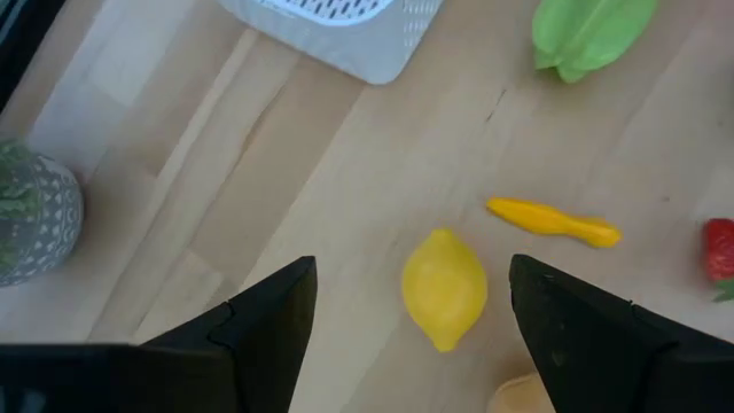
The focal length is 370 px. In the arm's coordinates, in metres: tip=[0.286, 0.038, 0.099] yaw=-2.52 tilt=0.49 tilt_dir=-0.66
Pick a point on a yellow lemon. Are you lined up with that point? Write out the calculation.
Yellow lemon: at (443, 286)
Going straight down, the gripper lands at: (414, 266)
Offset right in the image ≈ 0.014 m
Offset up in the image ≈ -0.009 m
Image right, in the arm's axes = (cos(yaw), sin(yaw)) = (cos(-2.52), sin(-2.52)) = (-0.813, -0.582)
Image up, in the arm's axes = (-sin(yaw), cos(yaw)) = (0.582, -0.813)
Move = offset right * image right + offset up * image up = 0.014 * (-0.813, -0.582) + (-0.009) * (0.582, -0.813) = (-0.017, -0.001) m
New position = tip + move = (0.286, 0.038) + (-0.017, -0.001) = (0.269, 0.037) m
Distance to move = sqrt((-0.017)^2 + (-0.001)^2) = 0.017 m
Lined up (within 0.02 m)? 0.017 < 0.02, so yes
